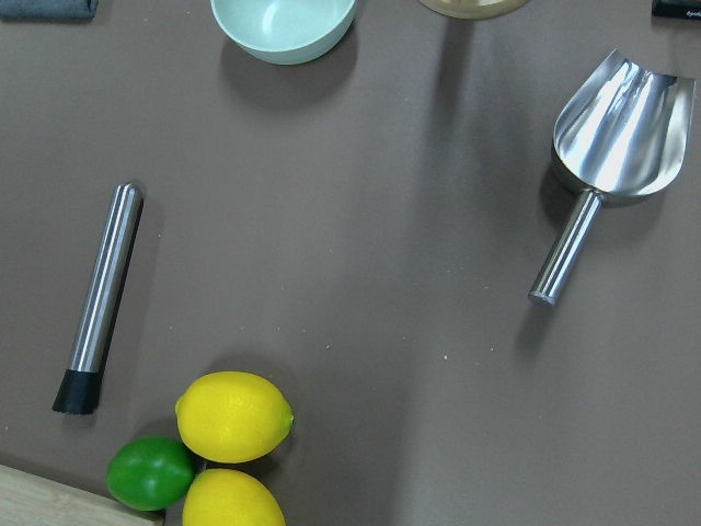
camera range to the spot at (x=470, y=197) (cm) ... 43
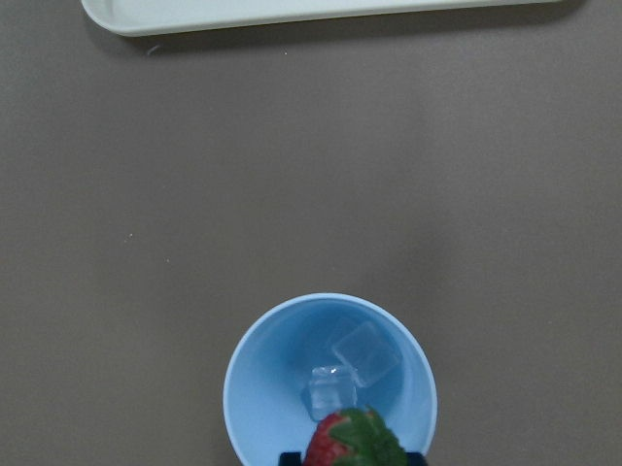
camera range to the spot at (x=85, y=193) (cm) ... 27
